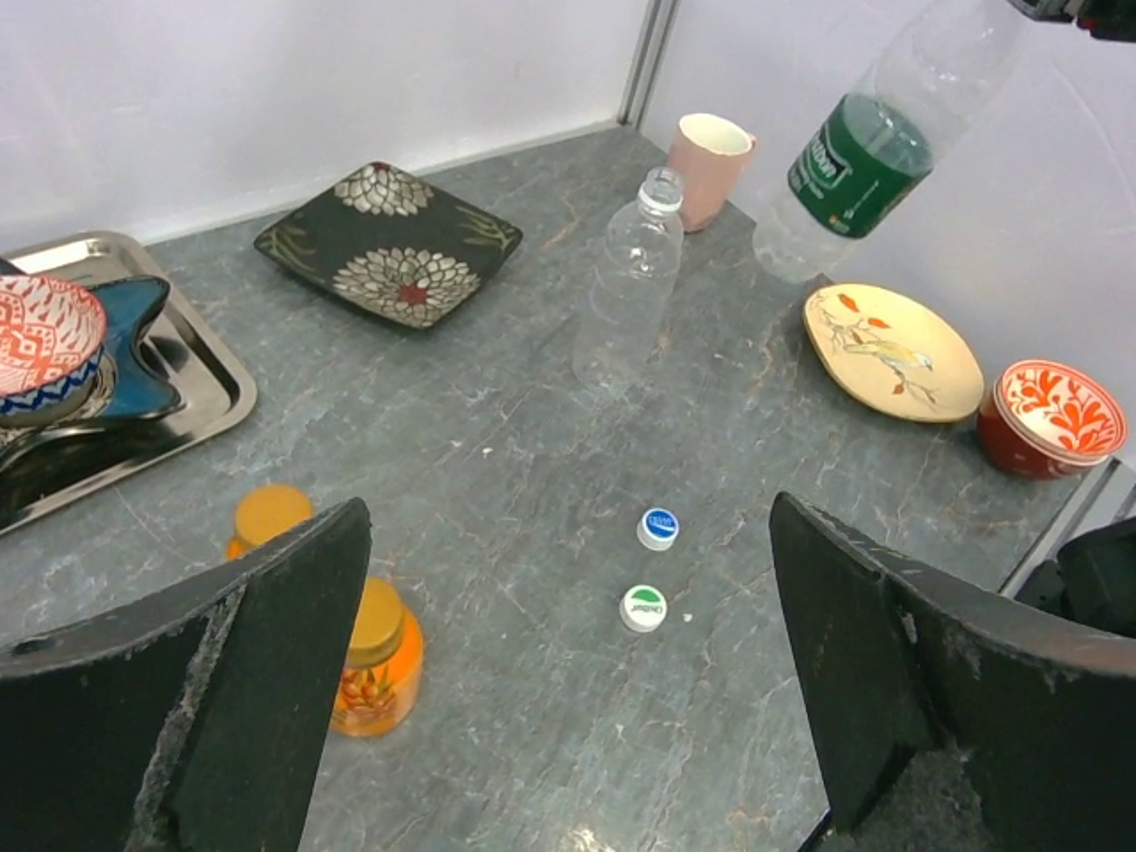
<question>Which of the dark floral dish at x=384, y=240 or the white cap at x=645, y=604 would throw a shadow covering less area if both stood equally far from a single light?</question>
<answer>the white cap</answer>
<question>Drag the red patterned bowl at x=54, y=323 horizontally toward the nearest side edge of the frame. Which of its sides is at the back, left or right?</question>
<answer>right</answer>
